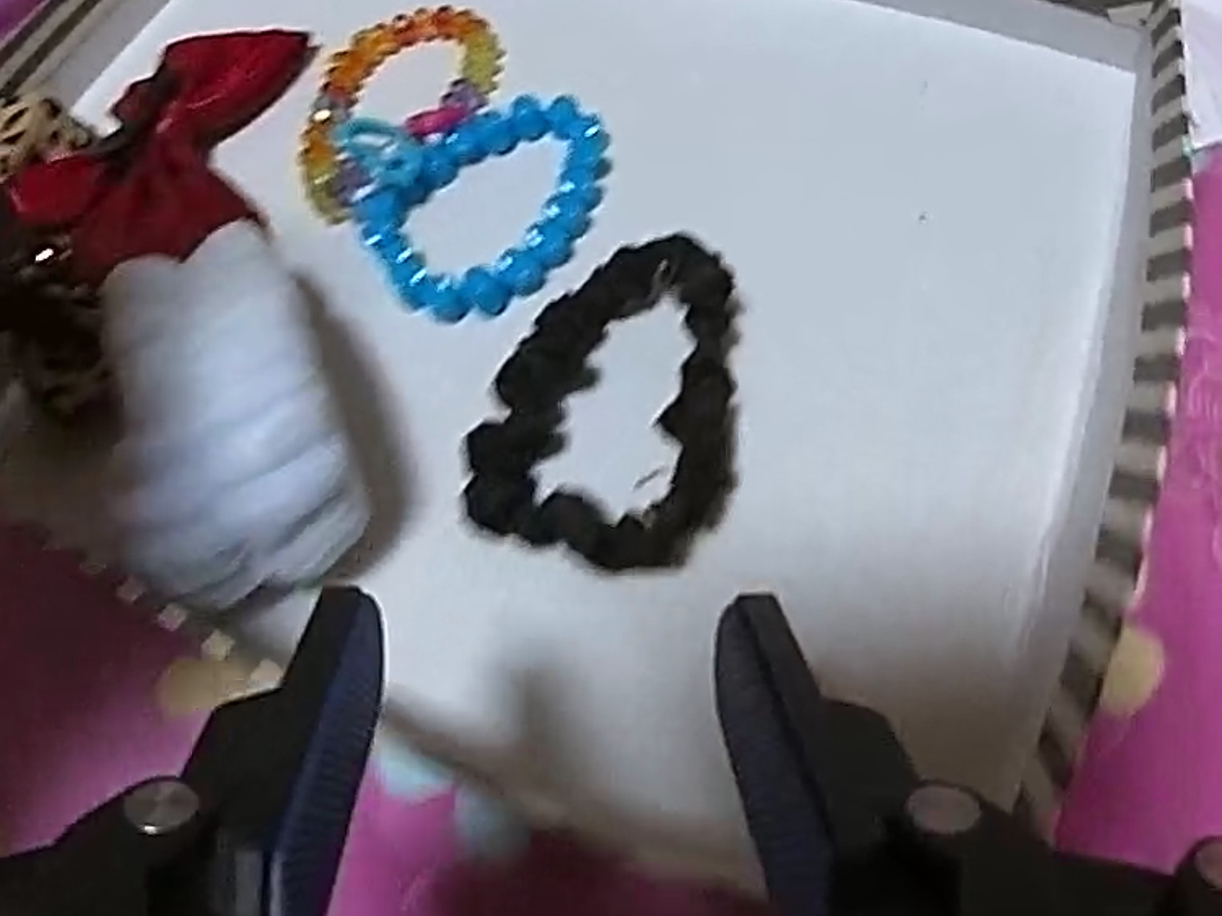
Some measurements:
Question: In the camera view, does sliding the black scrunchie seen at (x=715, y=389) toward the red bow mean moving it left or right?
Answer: Left.

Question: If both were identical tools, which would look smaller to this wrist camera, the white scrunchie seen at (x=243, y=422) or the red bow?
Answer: The red bow.

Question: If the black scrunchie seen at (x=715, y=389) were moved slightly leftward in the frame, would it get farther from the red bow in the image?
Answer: No.

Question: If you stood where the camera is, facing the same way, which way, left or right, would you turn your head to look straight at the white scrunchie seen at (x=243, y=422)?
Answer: Left.

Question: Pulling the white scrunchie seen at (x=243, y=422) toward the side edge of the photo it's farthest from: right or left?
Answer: Right.

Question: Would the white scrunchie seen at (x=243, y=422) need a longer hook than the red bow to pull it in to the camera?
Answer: No.

